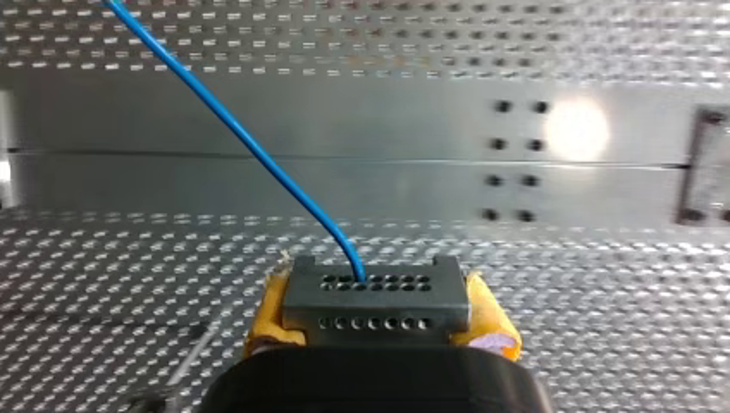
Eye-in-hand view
Along the camera's viewing axis, the spot at pixel [173, 241] is 45cm out.
The distance separating the spot at pixel [584, 272] and the spot at pixel [525, 257] is roughly 5cm.
The camera sees the spot at pixel [445, 252] at a depth of 45cm.
The camera depth at the spot at pixel [584, 272] is 46cm.
